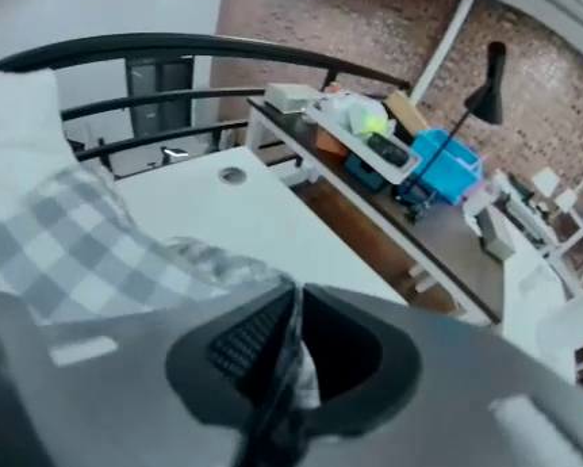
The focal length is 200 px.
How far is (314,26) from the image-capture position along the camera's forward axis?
7.077 feet

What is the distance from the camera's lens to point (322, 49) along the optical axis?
2.307 metres

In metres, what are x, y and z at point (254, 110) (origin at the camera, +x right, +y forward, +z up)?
(-0.163, 0.759, 0.518)

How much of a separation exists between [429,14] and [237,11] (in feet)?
14.597

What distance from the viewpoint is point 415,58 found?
1.589 m

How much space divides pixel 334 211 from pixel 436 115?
69.06 inches

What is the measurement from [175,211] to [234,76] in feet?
17.967

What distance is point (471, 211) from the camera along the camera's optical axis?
65.5 centimetres

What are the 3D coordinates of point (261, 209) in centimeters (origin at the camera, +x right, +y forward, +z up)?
(-6.1, 41.0, 4.8)

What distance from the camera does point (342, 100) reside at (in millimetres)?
528

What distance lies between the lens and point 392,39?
1.623m

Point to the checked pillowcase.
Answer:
[68,242]

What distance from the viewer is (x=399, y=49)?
1.644m

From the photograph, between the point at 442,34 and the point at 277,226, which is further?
the point at 442,34

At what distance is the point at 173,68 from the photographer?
156.99 inches

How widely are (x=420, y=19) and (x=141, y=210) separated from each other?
3.092 m

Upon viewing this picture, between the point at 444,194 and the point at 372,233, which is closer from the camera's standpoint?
the point at 444,194

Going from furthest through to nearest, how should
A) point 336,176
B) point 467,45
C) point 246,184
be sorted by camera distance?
point 467,45 → point 336,176 → point 246,184
